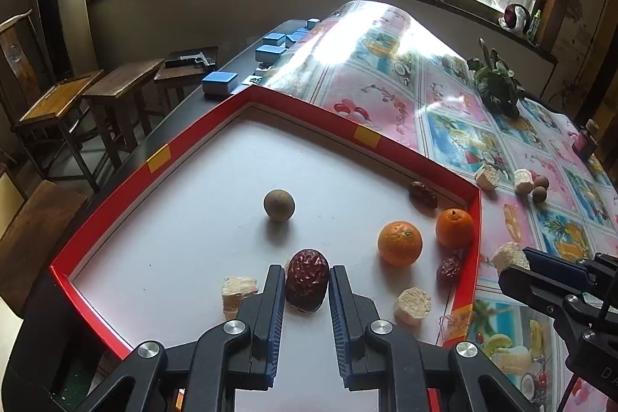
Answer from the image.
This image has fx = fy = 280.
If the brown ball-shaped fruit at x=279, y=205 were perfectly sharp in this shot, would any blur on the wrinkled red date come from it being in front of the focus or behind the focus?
in front of the focus
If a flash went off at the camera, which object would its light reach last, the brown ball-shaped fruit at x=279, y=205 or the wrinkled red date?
the brown ball-shaped fruit
